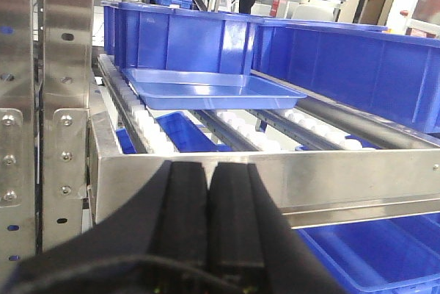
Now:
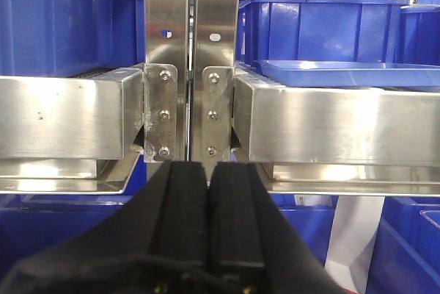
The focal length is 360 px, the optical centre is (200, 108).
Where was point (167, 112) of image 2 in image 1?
[12, 156]
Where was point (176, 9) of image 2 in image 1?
[19, 52]
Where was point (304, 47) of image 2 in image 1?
[172, 56]
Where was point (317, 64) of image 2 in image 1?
[179, 88]
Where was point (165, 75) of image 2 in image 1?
[8, 120]
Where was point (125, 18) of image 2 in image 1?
out of view
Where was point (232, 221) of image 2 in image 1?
on the gripper
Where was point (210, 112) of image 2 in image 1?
[63, 153]
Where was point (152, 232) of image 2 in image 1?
on the gripper
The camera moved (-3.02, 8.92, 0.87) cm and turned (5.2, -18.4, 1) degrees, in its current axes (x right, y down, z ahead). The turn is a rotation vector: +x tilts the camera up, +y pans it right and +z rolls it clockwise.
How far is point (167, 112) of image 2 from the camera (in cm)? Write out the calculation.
Match in image 1: (12, 156)
Lens distortion: small
Without the rotation = (12, 156) rotated by (-5.2, 18.4, -1) degrees = (141, 185)
Disparity in y = 185 − 112 = 73 px
Pixels from centre = 185 − 108 = 77 px
Depth = (focal length × move down − pixels from centre × move ahead) / disparity = (360 × 8.92 − 77 × 0.87) / 73 = (3211.2 − 66.99) / 73 = 3144.21 / 73 = 43.1 cm
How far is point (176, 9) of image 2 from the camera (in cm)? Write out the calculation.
Match in image 1: (19, 52)
Lens distortion: small
Without the rotation = (19, 52) rotated by (-5.2, 18.4, -1) degrees = (148, 91)
Disparity in y = 91 − 9 = 82 px
Pixels from centre = 91 − 108 = -17 px
Depth = (focal length × move down − pixels from centre × move ahead) / disparity = (360 × 8.92 − (-17) × 0.87) / 82 = (3211.2 − (-14.79)) / 82 = 3225.99 / 82 = 39.3 cm
